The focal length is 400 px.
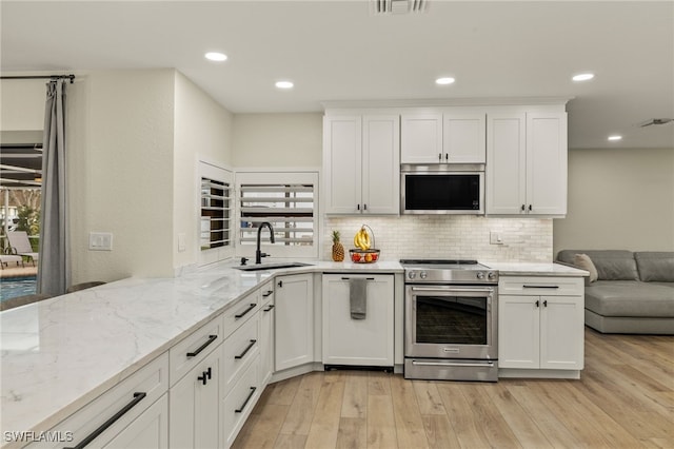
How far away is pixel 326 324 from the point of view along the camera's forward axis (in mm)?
3586

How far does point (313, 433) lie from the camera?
8.39 ft

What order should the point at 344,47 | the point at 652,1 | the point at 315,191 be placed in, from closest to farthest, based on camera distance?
the point at 652,1
the point at 344,47
the point at 315,191

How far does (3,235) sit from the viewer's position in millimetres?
3098

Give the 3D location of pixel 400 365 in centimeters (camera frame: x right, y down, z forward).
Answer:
(57, 125, 356)

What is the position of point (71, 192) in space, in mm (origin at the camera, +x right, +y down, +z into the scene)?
(-2018, -244, 3035)

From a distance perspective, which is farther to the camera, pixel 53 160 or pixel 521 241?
pixel 521 241

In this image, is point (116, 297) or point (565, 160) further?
point (565, 160)

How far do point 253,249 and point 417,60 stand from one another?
2.51 meters

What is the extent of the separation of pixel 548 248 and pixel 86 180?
13.6ft

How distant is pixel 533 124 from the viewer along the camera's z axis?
12.1 feet

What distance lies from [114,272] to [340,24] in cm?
238

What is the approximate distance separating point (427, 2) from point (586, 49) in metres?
1.28

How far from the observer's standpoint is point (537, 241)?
4008mm

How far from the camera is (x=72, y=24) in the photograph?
231cm

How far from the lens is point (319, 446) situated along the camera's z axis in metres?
2.41

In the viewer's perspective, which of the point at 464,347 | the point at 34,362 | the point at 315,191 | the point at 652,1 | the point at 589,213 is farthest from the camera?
the point at 589,213

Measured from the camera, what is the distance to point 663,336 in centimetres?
474

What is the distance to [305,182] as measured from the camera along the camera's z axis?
165 inches

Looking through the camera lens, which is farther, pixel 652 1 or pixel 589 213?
pixel 589 213

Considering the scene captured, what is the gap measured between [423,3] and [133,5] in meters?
1.51

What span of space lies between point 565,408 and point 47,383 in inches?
126

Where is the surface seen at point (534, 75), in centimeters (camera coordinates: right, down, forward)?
(152, -115, 308)
